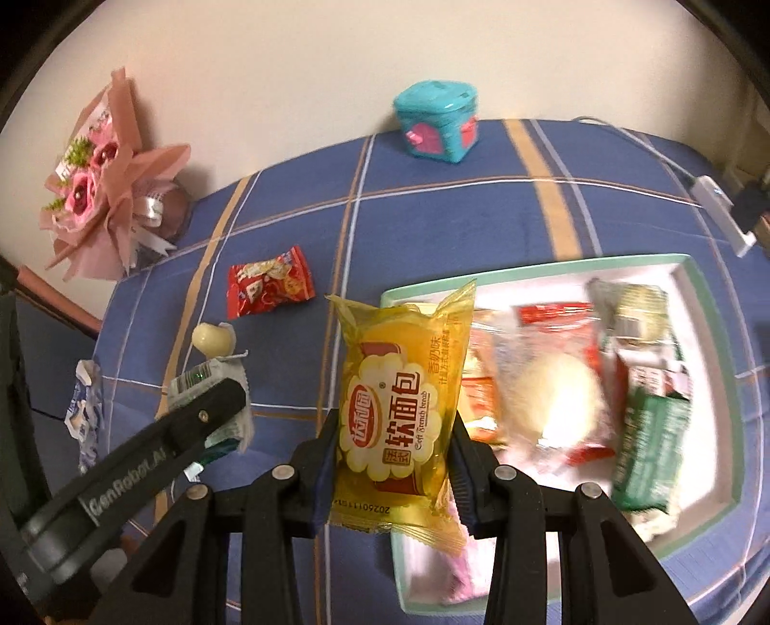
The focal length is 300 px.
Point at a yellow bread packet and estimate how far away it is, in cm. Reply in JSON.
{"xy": [399, 403], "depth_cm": 9.2}
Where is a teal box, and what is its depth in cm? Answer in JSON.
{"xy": [436, 120], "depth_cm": 23.9}
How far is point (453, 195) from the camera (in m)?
0.268
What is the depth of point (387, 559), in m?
0.168
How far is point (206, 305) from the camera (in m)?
0.311
